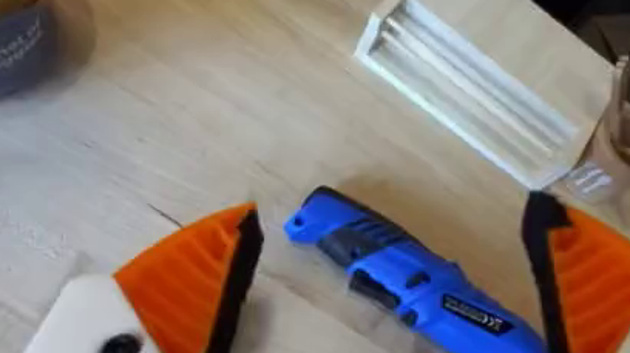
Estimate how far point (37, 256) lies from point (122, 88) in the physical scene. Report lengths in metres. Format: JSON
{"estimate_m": 0.133}

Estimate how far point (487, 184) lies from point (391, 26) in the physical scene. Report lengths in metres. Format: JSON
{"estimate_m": 0.147}

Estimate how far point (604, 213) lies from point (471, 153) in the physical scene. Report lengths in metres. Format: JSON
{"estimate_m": 0.128}

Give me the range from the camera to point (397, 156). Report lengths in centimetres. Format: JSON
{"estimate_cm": 44.7}

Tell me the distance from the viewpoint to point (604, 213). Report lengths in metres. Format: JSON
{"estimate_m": 0.462}

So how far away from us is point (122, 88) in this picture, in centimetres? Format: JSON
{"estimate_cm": 42.6}

